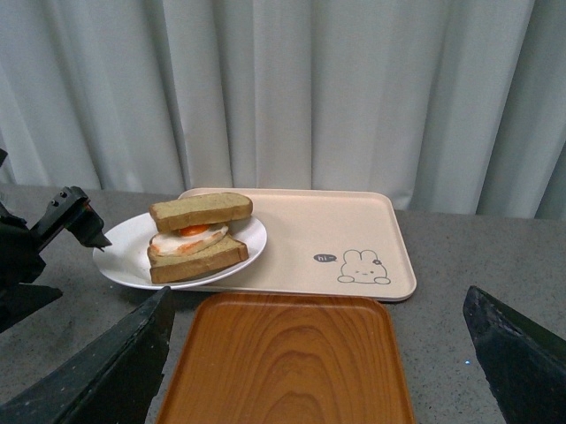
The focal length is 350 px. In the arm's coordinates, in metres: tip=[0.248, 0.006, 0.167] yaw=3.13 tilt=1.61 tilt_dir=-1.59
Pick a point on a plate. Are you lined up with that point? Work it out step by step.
Plate: at (125, 258)
Going straight down, the gripper lands: below the image
Gap right in the image ~ -0.233 m
Gap up in the image ~ 0.318 m
Image right, in the arm's axes = (cos(yaw), sin(yaw)) = (cos(3.13), sin(3.13)) = (-1.000, 0.012)
Image up, in the arm's axes = (-sin(yaw), cos(yaw)) = (-0.012, -1.000)
Move = gap right * image right + gap up * image up = -0.233 * (-1.000, 0.012) + 0.318 * (-0.012, -1.000) = (0.229, -0.321) m
Target = tip + move = (0.248, 0.006) + (0.229, -0.321) = (0.477, -0.315) m
Length of the move = sqrt(0.229**2 + (-0.321)**2) = 0.394 m
Lined up (within 0.02 m)? 0.394 >= 0.02, so no
